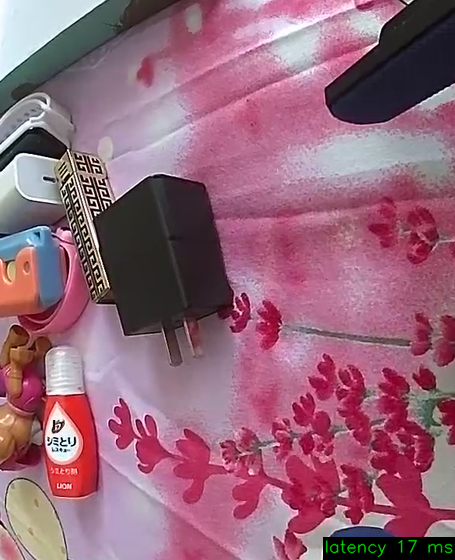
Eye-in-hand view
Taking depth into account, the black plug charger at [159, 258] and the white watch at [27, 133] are 12.4 centimetres apart.
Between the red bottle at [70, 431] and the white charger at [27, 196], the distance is 11.5 centimetres.
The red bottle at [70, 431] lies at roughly 20.9 centimetres from the camera.
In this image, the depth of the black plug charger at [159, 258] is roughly 16.6 centimetres.
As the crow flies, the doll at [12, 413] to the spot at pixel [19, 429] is 1.0 centimetres.
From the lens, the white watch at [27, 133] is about 22.9 centimetres away.
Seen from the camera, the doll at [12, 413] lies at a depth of 23.0 centimetres.
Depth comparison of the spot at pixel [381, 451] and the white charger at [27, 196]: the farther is the white charger at [27, 196].
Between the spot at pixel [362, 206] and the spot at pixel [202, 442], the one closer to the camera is the spot at pixel [362, 206].
